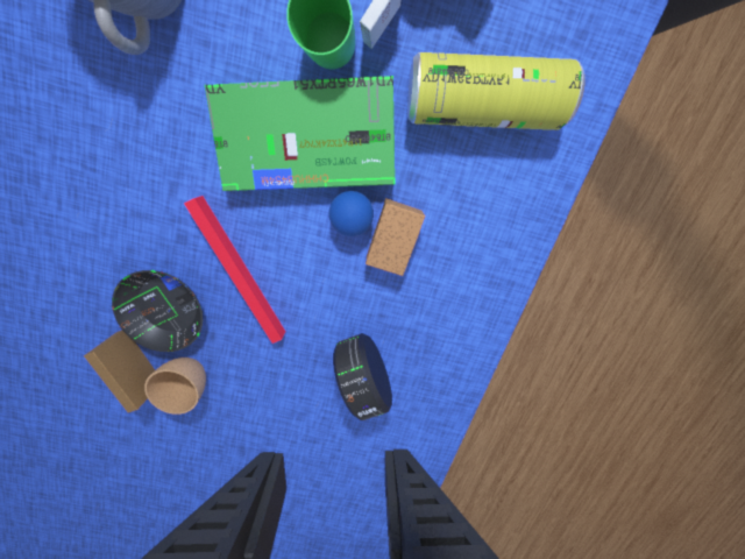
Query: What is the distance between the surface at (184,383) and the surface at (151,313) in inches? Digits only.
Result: 3.7
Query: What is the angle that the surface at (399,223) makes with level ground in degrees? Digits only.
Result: 0
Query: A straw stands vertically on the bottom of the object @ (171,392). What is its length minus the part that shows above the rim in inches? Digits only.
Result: 1.5
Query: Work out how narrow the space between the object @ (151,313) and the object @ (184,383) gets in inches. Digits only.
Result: 0.5
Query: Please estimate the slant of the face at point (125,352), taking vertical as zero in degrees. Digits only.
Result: 0
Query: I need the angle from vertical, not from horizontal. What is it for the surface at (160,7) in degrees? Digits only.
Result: 8
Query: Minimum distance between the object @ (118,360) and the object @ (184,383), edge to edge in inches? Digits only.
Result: 0.4
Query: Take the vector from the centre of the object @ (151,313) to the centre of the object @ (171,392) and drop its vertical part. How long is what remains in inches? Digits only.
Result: 3.4
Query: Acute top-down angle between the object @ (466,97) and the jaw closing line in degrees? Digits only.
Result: 3
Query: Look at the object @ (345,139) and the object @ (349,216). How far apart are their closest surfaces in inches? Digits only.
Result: 0.2
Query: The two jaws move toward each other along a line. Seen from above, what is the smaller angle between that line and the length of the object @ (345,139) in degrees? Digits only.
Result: 1
